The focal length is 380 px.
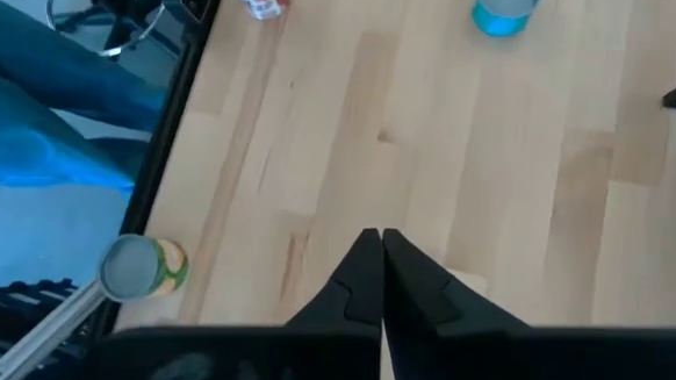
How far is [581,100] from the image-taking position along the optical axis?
387mm

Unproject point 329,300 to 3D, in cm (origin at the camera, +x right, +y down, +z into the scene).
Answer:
(-0.1, 1.9, 6.5)

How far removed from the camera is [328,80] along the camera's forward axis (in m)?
0.433

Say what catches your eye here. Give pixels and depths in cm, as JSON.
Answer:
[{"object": "yellow-green can", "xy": [141, 266], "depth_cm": 36.6}, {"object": "teal can", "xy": [508, 1], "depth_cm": 39.2}]

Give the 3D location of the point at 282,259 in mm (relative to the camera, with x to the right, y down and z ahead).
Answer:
(-59, 74, 404)

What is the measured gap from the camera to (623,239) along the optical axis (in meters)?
0.357

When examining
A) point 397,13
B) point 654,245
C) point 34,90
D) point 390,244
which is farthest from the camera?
point 34,90

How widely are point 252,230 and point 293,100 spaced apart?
0.508ft

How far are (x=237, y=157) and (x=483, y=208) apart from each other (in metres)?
0.274

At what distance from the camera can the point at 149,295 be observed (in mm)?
371

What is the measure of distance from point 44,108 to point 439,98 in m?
0.811

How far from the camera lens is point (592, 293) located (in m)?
0.353

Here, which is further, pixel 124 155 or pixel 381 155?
pixel 124 155

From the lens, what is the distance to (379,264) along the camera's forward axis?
3.16 inches

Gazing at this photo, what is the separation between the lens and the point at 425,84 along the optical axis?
41.5 cm

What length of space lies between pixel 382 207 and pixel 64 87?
83.3cm

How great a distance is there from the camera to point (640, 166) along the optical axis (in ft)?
1.202

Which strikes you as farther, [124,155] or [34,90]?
[124,155]
